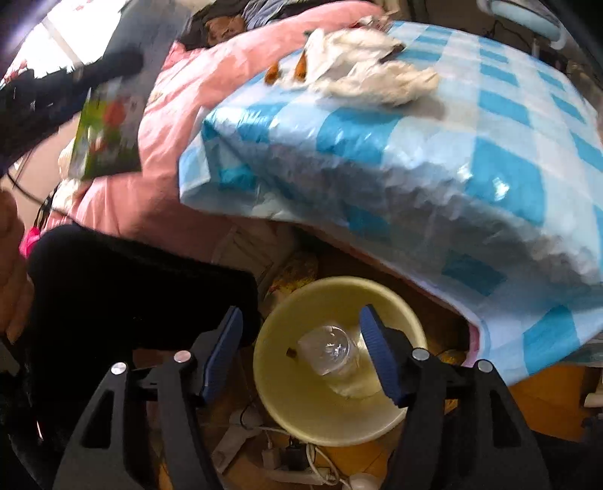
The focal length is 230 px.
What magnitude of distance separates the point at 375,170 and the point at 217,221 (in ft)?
0.912

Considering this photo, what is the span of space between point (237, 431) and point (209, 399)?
1.721ft

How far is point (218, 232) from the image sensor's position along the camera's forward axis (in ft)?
1.201

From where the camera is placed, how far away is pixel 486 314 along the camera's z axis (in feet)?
0.574

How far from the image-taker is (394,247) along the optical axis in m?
0.216

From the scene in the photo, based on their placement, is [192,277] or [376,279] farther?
[376,279]

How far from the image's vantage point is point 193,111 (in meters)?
0.258

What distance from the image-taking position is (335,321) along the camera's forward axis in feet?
1.374

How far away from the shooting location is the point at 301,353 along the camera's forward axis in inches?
15.95

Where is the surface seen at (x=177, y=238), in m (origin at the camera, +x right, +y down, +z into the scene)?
(-0.182, -0.023, 0.305)

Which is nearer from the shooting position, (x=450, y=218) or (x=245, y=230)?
(x=450, y=218)

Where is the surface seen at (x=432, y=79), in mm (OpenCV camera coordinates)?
(91, -121, 108)

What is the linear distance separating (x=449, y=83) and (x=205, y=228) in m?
0.375

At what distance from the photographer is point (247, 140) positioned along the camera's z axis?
0.223 m

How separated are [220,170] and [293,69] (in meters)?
0.176

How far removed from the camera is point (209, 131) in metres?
0.268

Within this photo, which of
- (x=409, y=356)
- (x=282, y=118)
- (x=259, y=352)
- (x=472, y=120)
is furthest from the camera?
(x=259, y=352)

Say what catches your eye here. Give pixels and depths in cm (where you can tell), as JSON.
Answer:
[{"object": "power strip", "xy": [294, 476]}, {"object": "yellow bin", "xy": [279, 392], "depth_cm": 27.9}, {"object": "clear plastic bottle", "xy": [329, 348]}]
